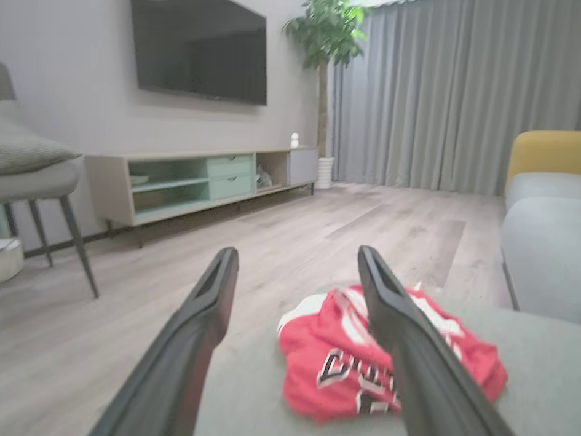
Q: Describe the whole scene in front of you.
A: You are looking into a living room with a pale wood floor, where a crumpled red and white garment with lettering lies on a grey surface between your gripper's two fingers. Along the left wall there is a long low cabinet with pale green parts under a wall-mounted TV, with a grey chair nearby. A tall potted plant and grey curtains are at the back, and a grey sofa with a yellow part is on the right.
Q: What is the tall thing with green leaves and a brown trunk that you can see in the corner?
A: It is a potted plant that looks like a small tree.
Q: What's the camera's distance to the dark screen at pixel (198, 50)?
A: The dark screen at pixel (198, 50) sits about 212 cm away.
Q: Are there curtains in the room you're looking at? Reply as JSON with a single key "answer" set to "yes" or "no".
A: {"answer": "yes"}
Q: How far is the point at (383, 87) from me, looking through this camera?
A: The depth is 369 cm.
